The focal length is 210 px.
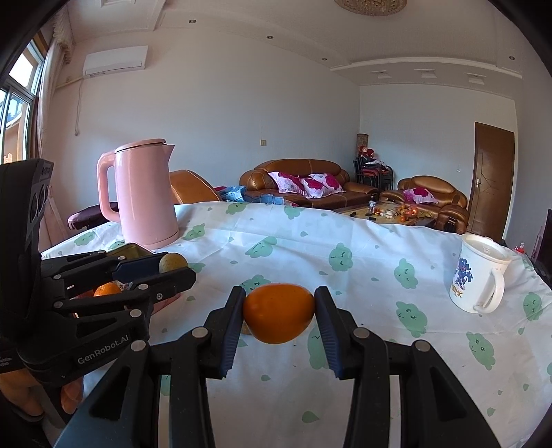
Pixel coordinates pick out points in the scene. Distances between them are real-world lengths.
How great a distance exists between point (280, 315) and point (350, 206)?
2.884 meters

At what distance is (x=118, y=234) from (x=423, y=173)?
4334 millimetres

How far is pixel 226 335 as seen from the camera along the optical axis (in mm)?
75

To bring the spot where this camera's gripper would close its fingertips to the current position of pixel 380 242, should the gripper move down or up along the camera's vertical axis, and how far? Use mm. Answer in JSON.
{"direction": "up", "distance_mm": 27}

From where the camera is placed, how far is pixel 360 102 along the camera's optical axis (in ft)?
12.377

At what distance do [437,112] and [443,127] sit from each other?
313 millimetres

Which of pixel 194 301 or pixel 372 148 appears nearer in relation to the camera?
pixel 194 301

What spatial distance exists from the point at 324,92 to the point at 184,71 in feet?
8.240

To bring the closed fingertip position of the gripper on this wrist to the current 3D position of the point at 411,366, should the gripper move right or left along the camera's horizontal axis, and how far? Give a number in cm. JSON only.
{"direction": "right", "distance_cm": 4.6}

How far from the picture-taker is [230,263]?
0.350 meters

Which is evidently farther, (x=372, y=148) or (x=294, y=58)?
(x=372, y=148)

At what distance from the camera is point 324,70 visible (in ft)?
9.834

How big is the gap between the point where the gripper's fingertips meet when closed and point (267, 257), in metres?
0.239

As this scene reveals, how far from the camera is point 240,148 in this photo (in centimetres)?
263.2

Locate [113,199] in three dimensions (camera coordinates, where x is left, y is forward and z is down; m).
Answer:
(1.840, 1.808, -0.424)

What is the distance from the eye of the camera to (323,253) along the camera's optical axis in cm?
37.4

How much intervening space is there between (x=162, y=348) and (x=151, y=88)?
275.7 centimetres

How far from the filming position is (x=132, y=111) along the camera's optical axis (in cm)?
162.9

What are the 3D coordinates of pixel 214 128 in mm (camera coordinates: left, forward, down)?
(807, 2328, -1367)

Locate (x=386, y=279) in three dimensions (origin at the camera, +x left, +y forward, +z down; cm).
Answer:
(-17.2, 30.2, 6.7)

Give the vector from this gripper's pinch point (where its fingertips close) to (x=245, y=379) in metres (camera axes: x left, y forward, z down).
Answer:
(0.030, 0.026, 0.089)

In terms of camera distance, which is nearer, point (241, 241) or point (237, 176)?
point (241, 241)

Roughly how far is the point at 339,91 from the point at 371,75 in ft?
2.561

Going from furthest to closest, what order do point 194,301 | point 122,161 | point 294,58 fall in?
point 294,58, point 122,161, point 194,301

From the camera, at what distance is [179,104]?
1.943 meters

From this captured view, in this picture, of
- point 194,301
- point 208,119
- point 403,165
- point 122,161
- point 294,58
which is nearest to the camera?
point 194,301

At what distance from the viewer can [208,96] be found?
212.2 cm
